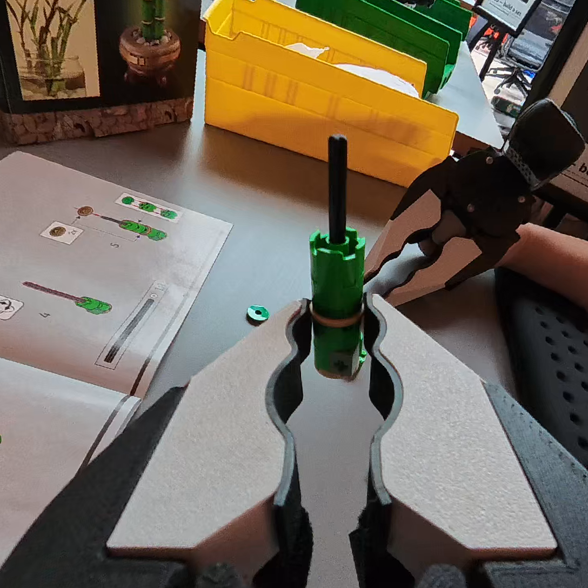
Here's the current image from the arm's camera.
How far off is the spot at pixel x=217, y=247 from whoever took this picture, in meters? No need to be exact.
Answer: 0.37 meters
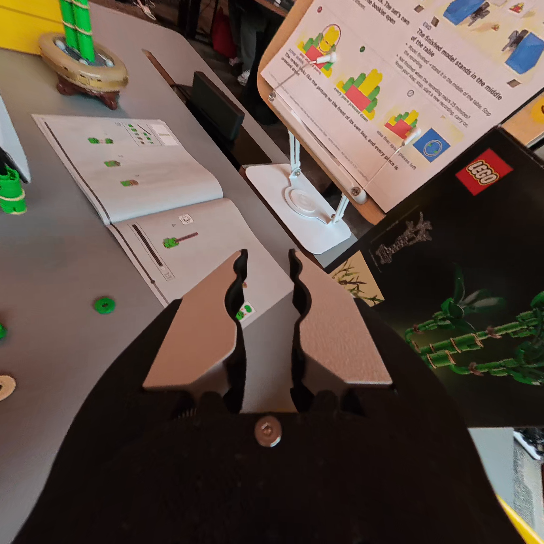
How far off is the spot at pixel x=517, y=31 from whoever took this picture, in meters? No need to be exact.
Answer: 0.22 meters
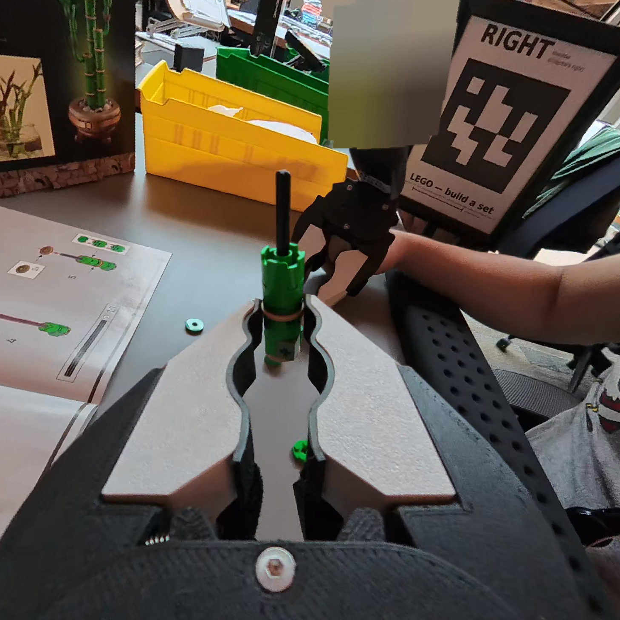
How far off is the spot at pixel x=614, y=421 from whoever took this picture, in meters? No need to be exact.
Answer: 0.31 meters
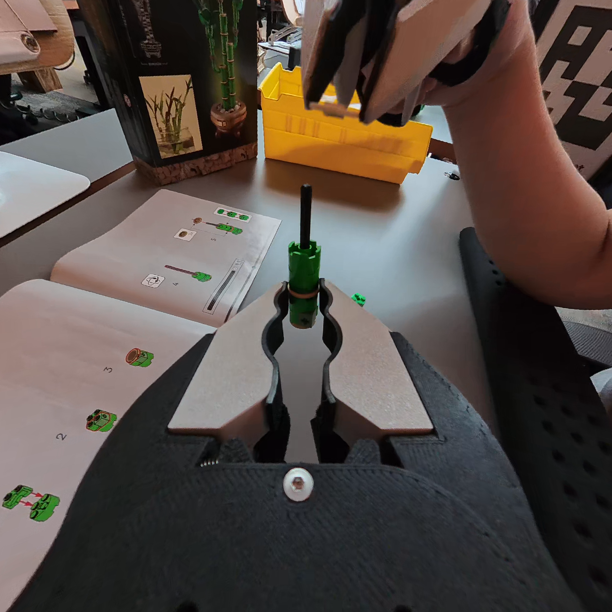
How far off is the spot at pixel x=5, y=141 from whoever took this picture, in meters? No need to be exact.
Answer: 1.49 meters
